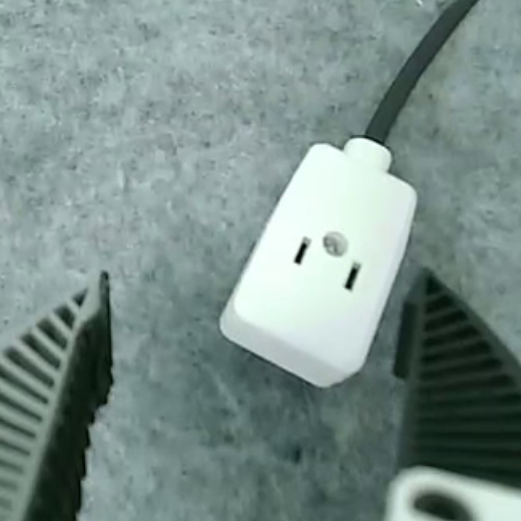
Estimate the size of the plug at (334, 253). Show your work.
True span: about 5.7 cm
Edge pixels: (279, 365), (386, 150)
Span in the image = sqrt((386 - 279)^2 + (365 - 150)^2) = 240 px
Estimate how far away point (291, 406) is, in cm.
16.5
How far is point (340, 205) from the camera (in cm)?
16.1
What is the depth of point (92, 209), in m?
0.177
